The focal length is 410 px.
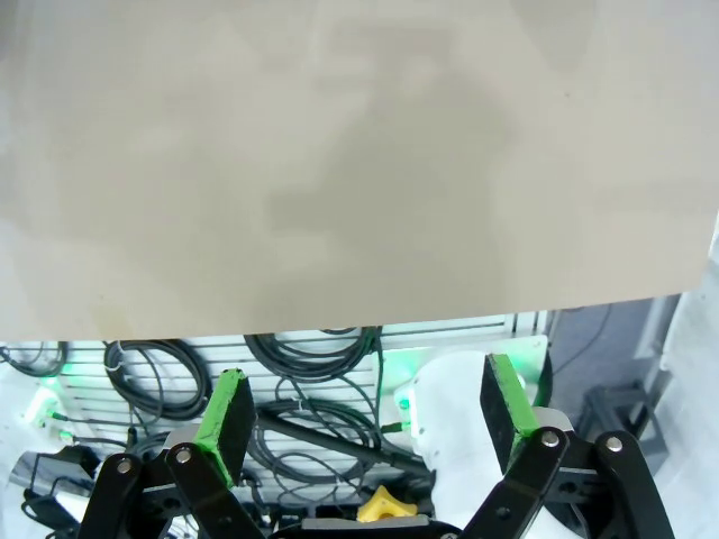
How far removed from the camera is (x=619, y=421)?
146.2 cm

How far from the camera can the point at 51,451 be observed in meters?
0.595

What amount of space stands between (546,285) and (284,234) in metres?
0.216

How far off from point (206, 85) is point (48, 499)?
275.5 cm

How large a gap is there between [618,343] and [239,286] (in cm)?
167.2

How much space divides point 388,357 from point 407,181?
308 mm

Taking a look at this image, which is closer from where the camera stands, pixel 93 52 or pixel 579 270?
pixel 93 52

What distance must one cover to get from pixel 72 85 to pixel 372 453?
616 millimetres

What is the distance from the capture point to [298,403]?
1.906ft

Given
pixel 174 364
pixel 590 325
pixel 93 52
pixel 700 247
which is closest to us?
pixel 93 52

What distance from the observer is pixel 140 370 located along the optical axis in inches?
22.49

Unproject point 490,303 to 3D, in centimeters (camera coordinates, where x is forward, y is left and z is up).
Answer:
(32.6, -10.8, -2.0)

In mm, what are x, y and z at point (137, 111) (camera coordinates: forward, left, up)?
(251, 164, 123)

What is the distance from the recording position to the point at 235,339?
537 mm

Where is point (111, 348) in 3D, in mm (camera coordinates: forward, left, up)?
(534, 377, -105)

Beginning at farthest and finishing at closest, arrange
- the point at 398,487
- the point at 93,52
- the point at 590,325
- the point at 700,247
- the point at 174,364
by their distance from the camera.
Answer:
the point at 590,325 → the point at 398,487 → the point at 174,364 → the point at 700,247 → the point at 93,52

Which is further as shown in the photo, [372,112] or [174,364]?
[174,364]

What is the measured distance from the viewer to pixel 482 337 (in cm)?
51.9

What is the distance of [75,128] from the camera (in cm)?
25.4

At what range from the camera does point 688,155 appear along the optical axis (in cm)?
25.0

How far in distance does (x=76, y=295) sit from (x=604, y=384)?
1.918m

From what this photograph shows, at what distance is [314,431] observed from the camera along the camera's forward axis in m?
0.593
